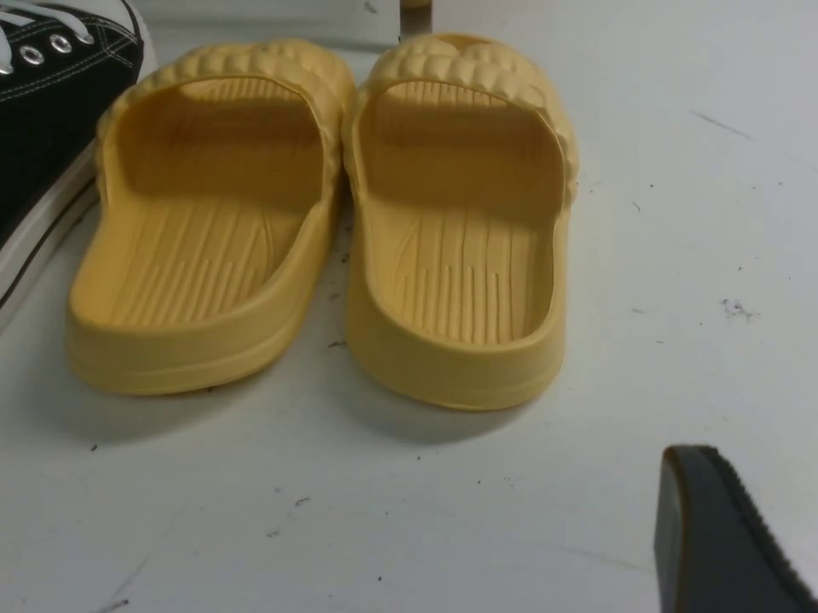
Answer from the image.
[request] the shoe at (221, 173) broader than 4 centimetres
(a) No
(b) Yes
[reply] (b) Yes
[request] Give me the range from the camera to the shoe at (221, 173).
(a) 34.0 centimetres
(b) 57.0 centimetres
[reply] (a) 34.0 centimetres
